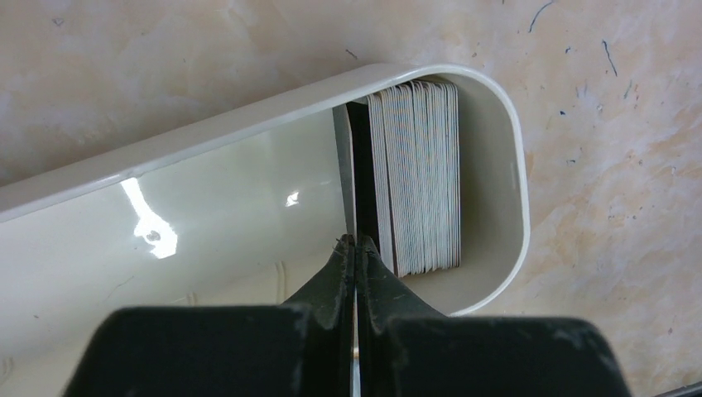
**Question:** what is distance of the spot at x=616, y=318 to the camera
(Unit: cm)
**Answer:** Around 29.5 centimetres.

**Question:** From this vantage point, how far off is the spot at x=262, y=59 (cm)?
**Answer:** Around 17.3 centimetres.

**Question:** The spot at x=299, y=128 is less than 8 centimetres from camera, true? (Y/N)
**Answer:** N.

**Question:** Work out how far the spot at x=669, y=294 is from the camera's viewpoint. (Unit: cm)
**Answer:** Around 29.5 centimetres.

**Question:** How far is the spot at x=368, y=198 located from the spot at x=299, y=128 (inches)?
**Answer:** Around 2.4 inches.

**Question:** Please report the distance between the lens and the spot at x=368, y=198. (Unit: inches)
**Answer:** Around 6.0 inches.

